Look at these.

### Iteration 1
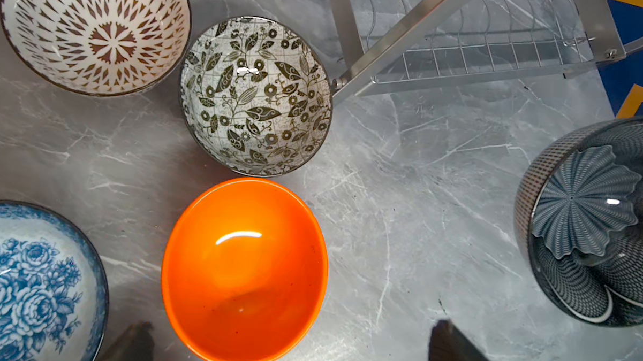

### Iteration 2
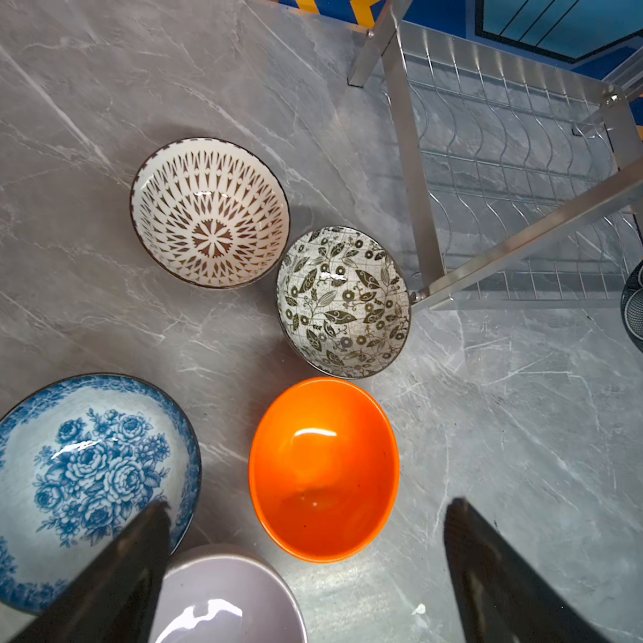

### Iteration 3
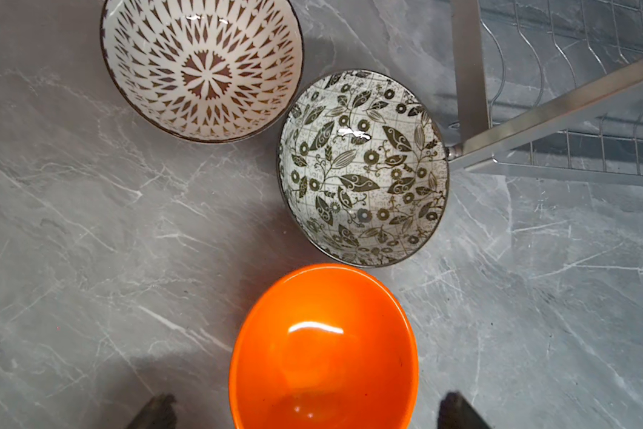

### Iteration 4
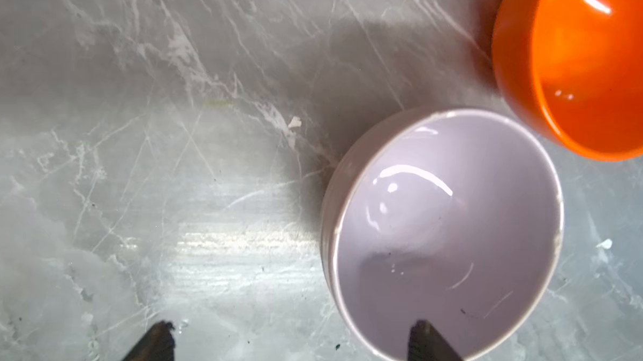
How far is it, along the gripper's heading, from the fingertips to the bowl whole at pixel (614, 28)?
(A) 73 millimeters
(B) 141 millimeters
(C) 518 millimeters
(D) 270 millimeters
B
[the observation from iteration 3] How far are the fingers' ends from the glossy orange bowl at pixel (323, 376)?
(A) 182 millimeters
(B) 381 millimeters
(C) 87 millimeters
A
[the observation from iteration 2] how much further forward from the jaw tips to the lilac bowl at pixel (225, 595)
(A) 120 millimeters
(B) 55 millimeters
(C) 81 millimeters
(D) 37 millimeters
C
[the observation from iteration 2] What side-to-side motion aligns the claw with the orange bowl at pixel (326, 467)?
Right by 12 millimeters.
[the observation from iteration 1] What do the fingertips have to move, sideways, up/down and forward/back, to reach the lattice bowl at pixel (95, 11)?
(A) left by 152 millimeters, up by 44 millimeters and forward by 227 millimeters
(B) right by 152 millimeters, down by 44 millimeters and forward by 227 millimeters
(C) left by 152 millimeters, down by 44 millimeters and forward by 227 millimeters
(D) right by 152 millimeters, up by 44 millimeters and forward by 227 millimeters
A
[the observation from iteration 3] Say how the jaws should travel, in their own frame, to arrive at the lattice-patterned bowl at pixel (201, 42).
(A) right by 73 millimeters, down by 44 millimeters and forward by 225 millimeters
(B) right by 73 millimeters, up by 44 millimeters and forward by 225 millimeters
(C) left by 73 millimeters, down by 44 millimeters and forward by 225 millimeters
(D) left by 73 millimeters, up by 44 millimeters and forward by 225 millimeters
D
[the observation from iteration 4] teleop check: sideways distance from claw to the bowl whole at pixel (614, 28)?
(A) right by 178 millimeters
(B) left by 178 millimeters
A
